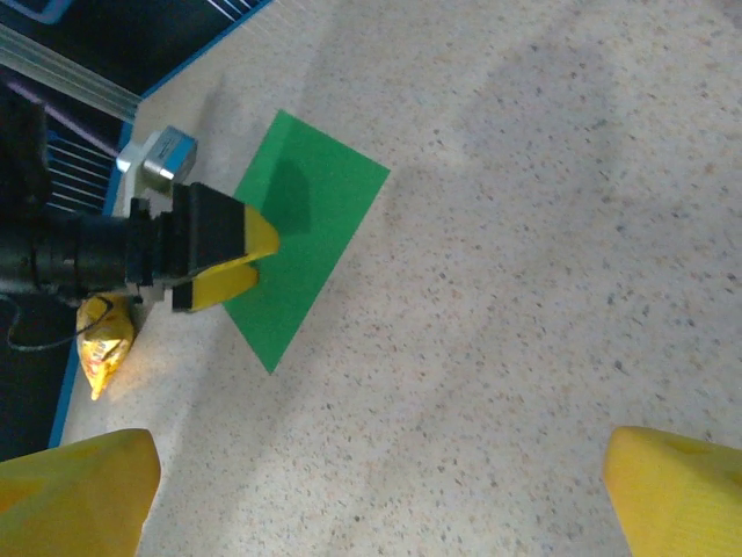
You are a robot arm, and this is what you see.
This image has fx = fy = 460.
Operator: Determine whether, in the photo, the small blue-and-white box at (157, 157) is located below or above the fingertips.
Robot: The small blue-and-white box at (157, 157) appears above the fingertips in the photo.
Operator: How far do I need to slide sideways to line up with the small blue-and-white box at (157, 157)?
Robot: 0.161 m left or so.
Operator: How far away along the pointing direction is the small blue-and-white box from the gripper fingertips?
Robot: About 0.270 m.
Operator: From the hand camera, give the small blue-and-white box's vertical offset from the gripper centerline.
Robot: Offset is 0.008 m up.
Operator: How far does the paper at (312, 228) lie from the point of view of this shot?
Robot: It's roughly 0.379 m from the lens.
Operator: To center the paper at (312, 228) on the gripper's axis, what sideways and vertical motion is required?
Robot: The gripper should go 0.053 m left and 0.054 m down.
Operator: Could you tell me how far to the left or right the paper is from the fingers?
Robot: It comes to 0.053 m left.
